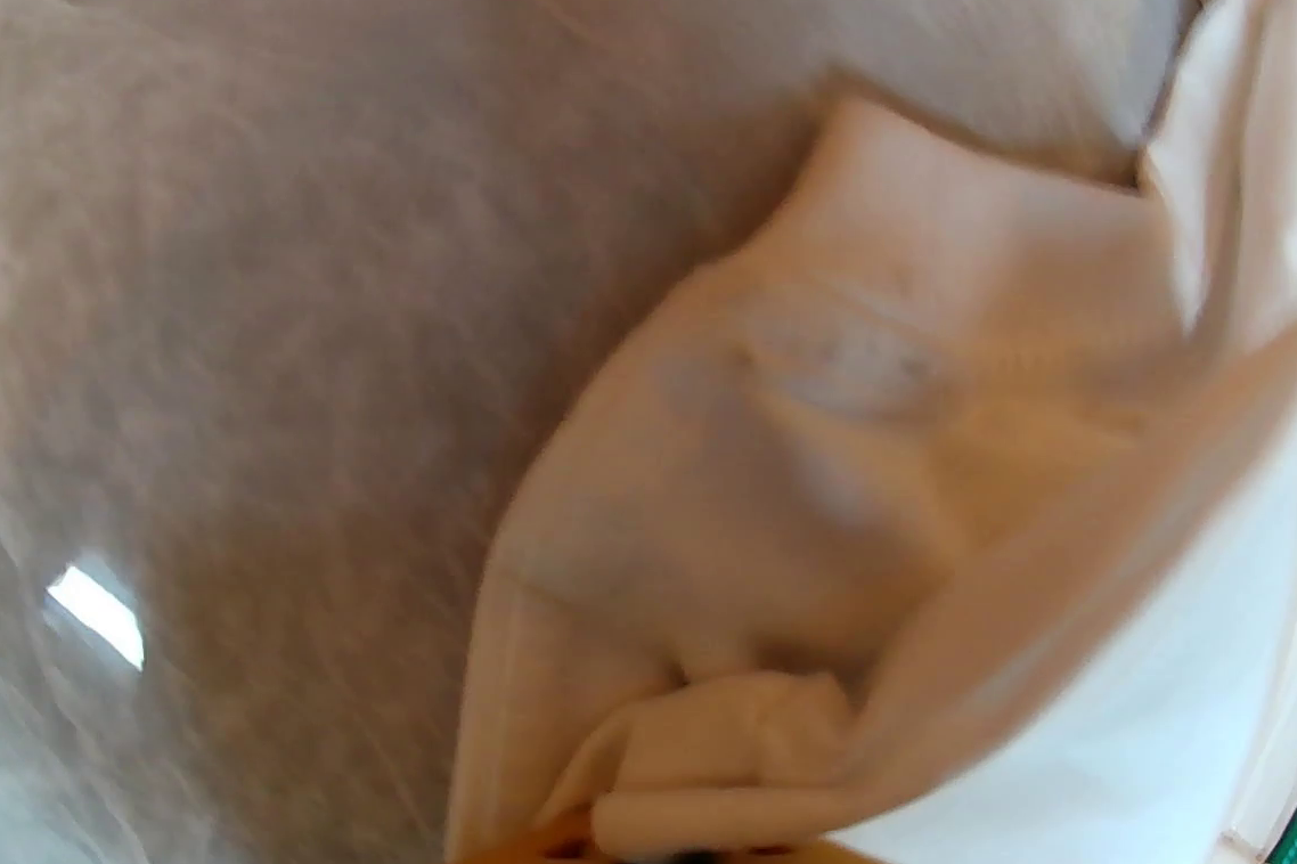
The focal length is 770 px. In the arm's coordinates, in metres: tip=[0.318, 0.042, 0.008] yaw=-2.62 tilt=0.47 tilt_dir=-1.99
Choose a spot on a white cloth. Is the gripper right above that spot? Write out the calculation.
White cloth: at (956, 535)
Where the gripper would land: (601, 778)
Offset right in the picture ≈ 0.046 m
Offset up in the picture ≈ 0.031 m
Picture right, in the arm's axes = (cos(yaw), sin(yaw)) = (cos(-2.62), sin(-2.62)) = (-0.867, -0.498)
Picture up, in the arm's axes = (-sin(yaw), cos(yaw)) = (0.498, -0.867)
Move = offset right · picture right + offset up · picture up = 0.046 · (-0.867, -0.498) + 0.031 · (0.498, -0.867) = (-0.024, -0.050) m
New position = tip + move = (0.318, 0.042) + (-0.024, -0.050) = (0.294, -0.008) m
Length of the move = √((-0.024)² + (-0.050)²) = 0.055 m
Lined up (within 0.02 m)? 0.055 ≥ 0.02, so no
